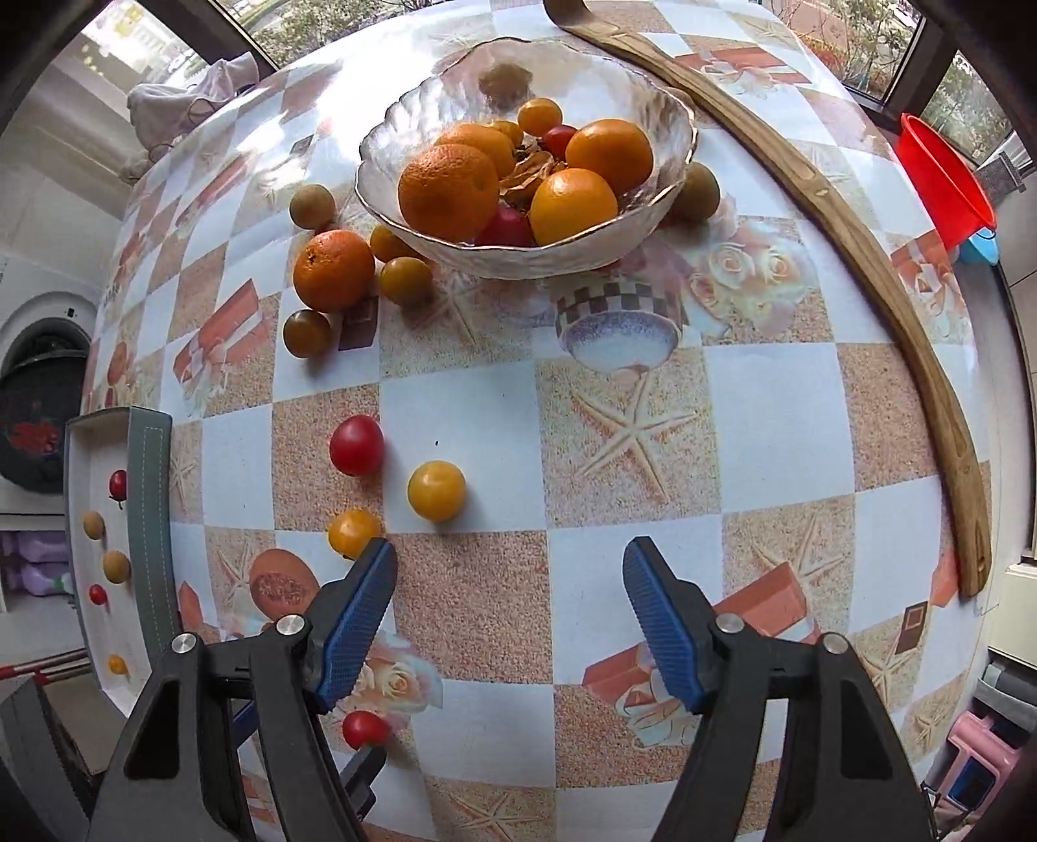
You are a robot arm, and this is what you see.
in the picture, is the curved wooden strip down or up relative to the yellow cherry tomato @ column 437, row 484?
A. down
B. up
B. up
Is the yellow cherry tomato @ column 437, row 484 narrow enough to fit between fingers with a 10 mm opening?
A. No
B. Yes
A. No
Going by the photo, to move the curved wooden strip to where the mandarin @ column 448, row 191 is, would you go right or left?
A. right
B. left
B. left
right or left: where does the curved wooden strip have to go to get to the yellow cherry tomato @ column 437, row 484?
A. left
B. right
A. left
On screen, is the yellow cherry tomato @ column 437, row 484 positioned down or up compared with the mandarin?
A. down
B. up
A. down
